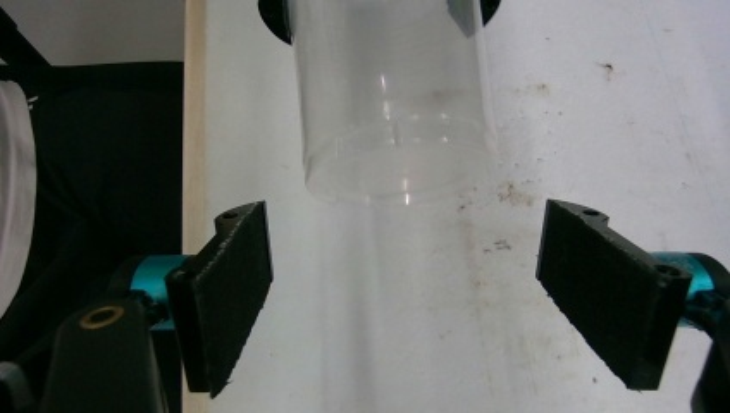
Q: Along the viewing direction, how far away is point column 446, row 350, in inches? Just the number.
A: 7.6
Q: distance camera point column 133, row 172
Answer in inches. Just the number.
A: 13.6
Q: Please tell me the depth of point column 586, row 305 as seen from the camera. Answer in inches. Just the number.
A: 3.4
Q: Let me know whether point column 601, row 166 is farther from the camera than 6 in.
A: yes
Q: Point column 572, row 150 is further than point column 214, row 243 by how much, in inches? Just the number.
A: 5.8
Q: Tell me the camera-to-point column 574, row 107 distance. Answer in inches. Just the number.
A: 9.3
